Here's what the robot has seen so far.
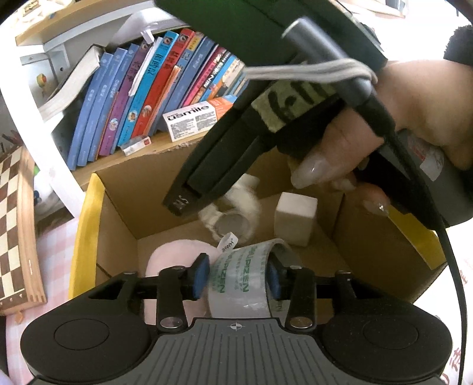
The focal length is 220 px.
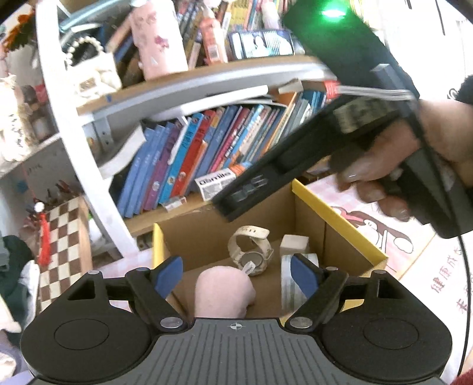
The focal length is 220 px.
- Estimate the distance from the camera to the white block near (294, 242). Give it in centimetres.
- 31.8 cm
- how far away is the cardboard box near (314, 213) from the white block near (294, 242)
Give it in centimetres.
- 5.2 cm
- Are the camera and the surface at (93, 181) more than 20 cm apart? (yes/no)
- Yes
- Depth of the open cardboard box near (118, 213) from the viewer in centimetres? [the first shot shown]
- 23.4 cm
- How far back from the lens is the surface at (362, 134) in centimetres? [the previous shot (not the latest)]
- 6.6 cm
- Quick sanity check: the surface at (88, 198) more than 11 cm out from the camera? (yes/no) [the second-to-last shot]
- Yes
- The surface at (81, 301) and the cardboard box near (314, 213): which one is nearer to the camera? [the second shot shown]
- The surface at (81, 301)
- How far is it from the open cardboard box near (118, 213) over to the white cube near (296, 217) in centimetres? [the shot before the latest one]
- 19.8 cm
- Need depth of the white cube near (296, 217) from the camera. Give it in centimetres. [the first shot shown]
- 21.1 cm
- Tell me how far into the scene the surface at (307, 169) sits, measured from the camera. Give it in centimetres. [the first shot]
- 9.0 cm
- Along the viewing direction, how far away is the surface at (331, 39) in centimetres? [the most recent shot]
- 7.3 cm
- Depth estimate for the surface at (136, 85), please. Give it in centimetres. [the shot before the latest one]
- 31.1 cm
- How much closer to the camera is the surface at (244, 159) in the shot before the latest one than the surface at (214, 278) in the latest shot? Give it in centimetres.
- 18.5 cm
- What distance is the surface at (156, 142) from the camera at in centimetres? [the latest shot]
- 46.3 cm
